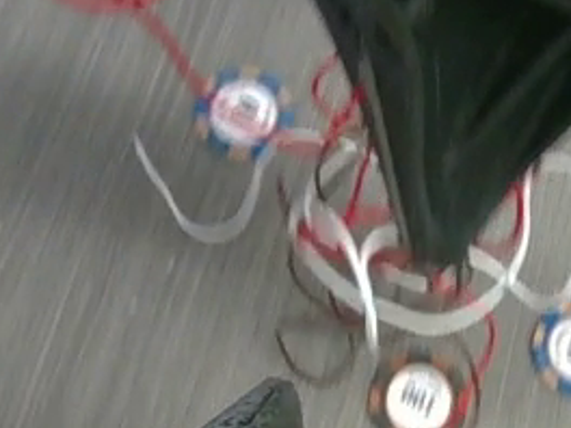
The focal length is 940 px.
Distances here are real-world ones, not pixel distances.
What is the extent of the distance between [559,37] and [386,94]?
0.041m

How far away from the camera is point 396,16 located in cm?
17.8

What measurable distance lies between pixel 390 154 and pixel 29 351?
204mm

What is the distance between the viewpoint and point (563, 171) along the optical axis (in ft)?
1.353

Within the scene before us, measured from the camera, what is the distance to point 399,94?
20.0 centimetres

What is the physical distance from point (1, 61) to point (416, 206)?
243mm

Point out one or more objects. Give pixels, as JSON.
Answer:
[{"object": "cables", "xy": [344, 253]}]

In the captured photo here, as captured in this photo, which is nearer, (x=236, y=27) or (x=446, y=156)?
(x=446, y=156)

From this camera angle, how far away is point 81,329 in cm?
37.6

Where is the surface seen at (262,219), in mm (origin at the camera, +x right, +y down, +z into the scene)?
(-7, 3, 395)

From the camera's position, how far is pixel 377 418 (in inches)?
14.41

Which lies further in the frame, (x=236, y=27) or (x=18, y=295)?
(x=236, y=27)

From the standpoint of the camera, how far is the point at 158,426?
1.192ft

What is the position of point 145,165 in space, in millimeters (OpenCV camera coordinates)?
(-53, -19, 400)

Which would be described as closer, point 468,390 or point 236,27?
point 468,390

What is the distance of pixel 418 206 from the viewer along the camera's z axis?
22.4 centimetres

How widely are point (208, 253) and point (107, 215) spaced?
0.041 m

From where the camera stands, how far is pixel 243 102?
411 mm
